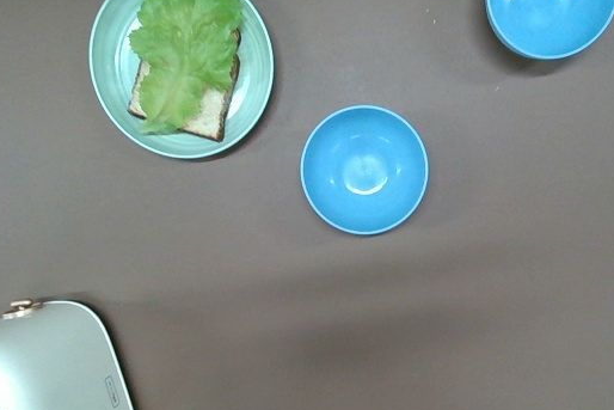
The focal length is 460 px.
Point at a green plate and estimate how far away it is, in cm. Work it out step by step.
Position in the image: (112, 62)
Endpoints: (90, 62), (272, 62)
Apparent span = 272 - 90 = 182 px
Real span: about 20.0 cm
Distance from the camera = focal length * real span / apparent span = 460 * 20.0 / 182 = 50.5 cm
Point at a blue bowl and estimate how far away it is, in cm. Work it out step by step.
Position in the image: (366, 158)
Endpoints: (300, 169), (428, 169)
Apparent span = 428 - 300 = 128 px
Real span: about 13.6 cm
Distance from the camera = focal length * real span / apparent span = 460 * 13.6 / 128 = 48.9 cm
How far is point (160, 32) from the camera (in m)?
0.49
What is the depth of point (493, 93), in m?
0.52
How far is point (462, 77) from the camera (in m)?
0.52
